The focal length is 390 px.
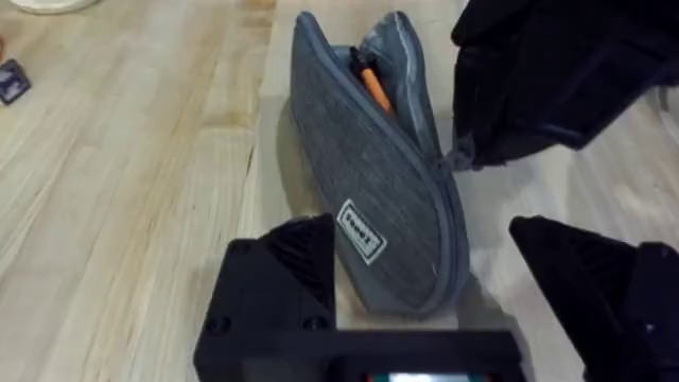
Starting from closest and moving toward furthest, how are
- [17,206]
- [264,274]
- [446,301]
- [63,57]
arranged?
[264,274] < [446,301] < [17,206] < [63,57]

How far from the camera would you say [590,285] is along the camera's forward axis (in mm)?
140

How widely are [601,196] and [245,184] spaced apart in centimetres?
29.3

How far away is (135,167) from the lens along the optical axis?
296 mm

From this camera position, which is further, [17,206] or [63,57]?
[63,57]

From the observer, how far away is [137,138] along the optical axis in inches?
12.30

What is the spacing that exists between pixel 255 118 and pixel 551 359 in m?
0.28

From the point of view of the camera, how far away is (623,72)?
13.8cm

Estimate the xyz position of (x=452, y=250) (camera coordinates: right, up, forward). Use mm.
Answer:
(61, -29, 202)

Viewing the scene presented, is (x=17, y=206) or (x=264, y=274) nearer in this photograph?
(x=264, y=274)

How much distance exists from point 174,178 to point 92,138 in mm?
80

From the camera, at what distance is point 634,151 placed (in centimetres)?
35.9

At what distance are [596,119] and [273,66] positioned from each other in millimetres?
296

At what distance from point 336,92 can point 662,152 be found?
0.33 metres

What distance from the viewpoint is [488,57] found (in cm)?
19.1

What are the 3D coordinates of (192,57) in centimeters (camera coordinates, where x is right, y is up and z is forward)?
(-14.0, 13.3, 37.5)

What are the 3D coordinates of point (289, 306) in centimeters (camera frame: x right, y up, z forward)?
(-1.3, -2.9, 10.2)

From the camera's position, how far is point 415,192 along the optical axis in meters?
0.21

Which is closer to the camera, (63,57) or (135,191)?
(135,191)

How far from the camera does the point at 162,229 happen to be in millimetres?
269

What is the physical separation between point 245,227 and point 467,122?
16.4cm

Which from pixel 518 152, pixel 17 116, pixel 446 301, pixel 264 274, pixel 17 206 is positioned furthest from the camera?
pixel 17 116

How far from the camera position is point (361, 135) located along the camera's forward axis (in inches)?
8.74
